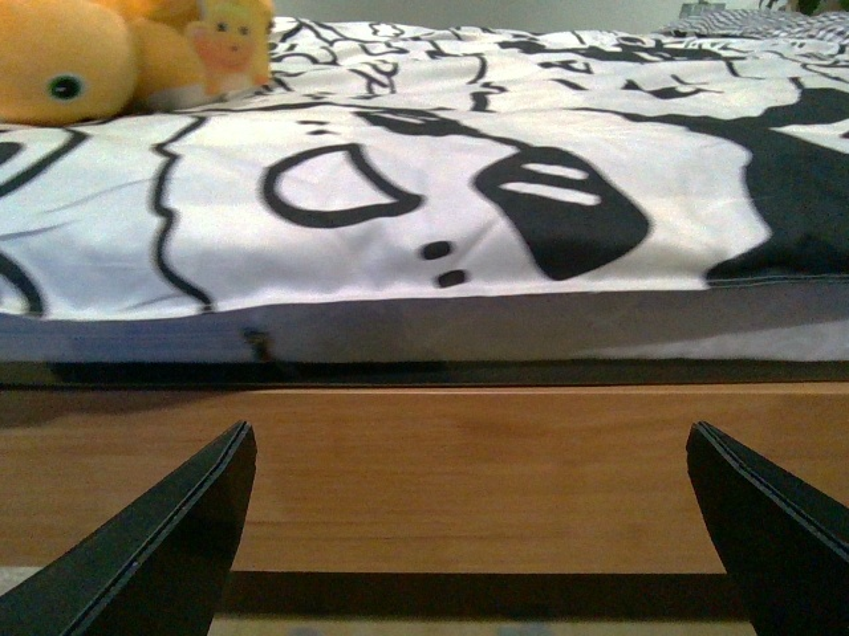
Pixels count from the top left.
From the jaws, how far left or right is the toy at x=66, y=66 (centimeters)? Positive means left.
19.9
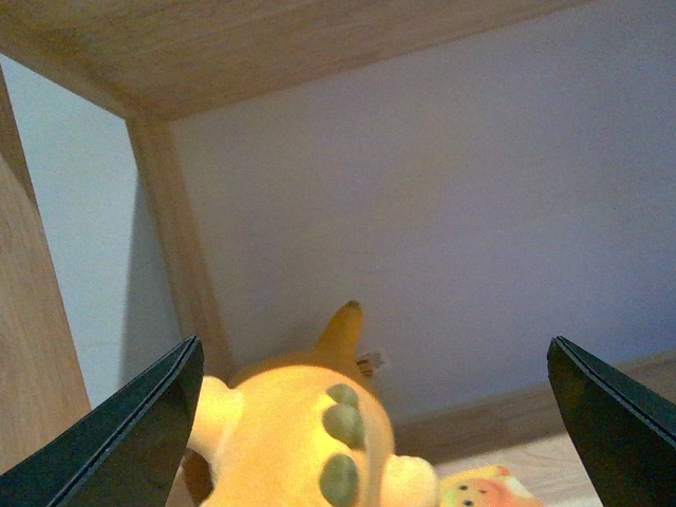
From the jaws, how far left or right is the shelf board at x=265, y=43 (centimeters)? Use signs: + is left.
6.5
